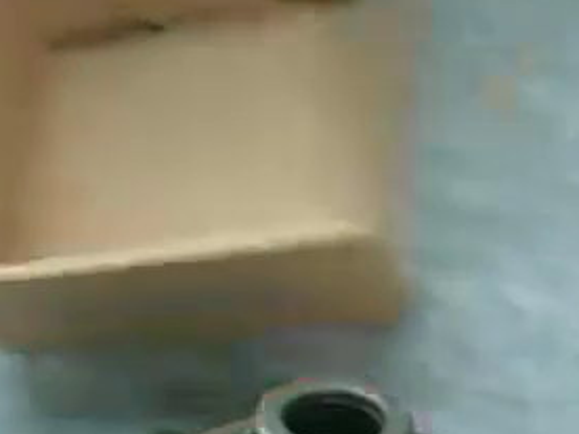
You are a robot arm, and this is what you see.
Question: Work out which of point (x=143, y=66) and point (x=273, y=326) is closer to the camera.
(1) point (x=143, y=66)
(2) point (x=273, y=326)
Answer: (2)

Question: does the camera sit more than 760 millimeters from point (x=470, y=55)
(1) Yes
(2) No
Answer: (2)

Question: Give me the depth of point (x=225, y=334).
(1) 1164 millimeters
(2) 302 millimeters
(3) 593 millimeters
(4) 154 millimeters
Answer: (2)

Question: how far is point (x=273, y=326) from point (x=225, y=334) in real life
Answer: 18 millimeters.

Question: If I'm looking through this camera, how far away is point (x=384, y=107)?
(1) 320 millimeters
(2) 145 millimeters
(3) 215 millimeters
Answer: (1)

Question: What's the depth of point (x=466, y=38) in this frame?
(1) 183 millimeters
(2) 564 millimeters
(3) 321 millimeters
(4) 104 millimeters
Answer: (3)

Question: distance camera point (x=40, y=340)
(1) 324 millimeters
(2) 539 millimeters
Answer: (1)

